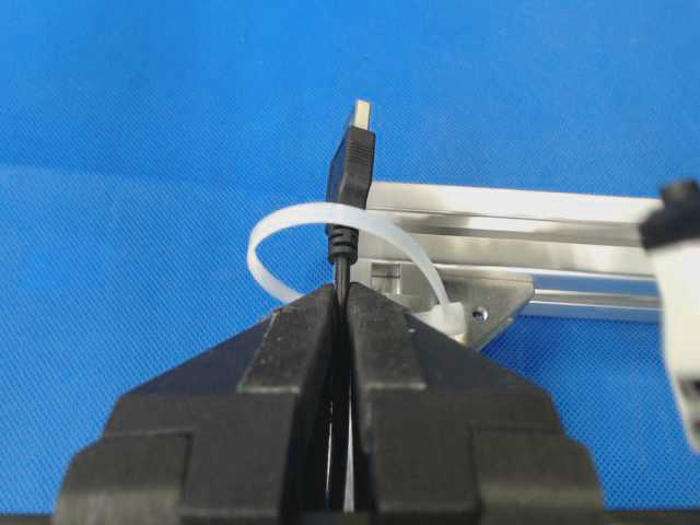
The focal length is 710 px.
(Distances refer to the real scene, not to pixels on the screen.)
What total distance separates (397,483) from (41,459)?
149 millimetres

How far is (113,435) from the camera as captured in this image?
8.1cm

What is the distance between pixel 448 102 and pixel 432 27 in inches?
1.59

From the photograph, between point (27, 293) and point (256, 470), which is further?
point (27, 293)

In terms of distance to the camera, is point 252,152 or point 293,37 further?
point 293,37

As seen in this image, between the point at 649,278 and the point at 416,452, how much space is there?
146 millimetres

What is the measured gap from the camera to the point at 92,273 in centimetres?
22.3

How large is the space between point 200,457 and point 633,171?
22.4 centimetres

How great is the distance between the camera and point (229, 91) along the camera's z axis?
0.265 metres

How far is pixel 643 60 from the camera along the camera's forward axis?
287 millimetres

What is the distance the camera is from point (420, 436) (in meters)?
0.081

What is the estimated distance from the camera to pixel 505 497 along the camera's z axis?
7.7 centimetres

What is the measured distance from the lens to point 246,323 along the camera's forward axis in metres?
0.218

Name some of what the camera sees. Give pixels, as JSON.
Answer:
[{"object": "wire", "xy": [350, 179]}]

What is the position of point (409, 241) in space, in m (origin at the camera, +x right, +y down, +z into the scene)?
(0.013, -0.007, 0.149)

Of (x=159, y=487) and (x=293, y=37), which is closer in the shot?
(x=159, y=487)

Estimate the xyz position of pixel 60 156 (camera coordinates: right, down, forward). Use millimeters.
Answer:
(-98, -40, 245)

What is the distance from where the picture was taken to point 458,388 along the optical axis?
9.3 centimetres
